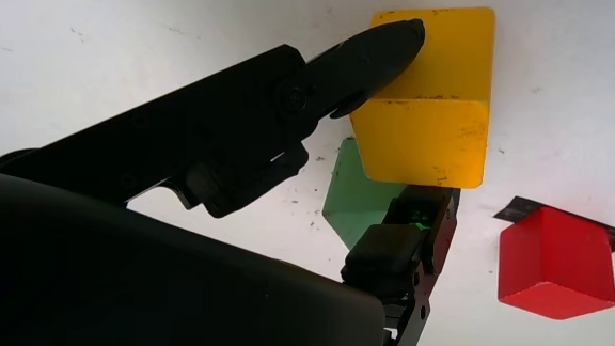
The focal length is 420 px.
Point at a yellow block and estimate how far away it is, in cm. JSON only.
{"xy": [424, 119], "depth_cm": 14.2}
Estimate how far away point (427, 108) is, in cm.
13.8
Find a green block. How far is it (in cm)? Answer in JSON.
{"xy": [357, 204], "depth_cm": 20.5}
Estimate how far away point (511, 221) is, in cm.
27.2
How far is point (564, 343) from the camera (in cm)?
45.9
